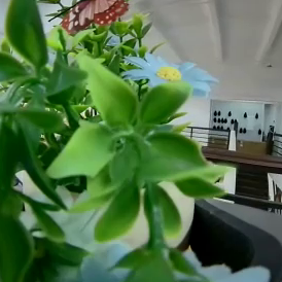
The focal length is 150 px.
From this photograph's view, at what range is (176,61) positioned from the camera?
17.596ft

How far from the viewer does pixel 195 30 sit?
3541mm

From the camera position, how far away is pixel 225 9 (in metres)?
2.639

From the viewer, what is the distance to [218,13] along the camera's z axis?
9.231 ft

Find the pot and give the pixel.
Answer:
(186, 220)

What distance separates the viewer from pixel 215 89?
5.241 m
